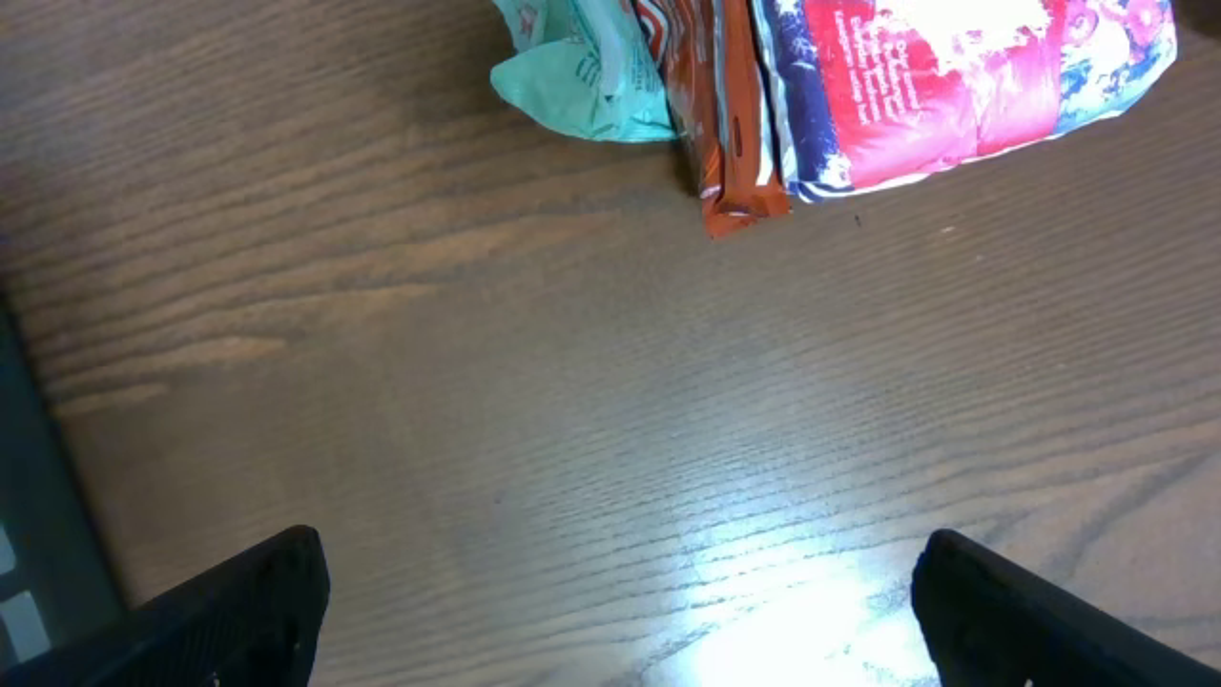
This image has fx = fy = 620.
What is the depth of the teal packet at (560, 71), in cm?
23.8
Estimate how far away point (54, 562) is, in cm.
25.8
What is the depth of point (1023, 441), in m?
0.26
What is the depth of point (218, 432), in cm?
28.2
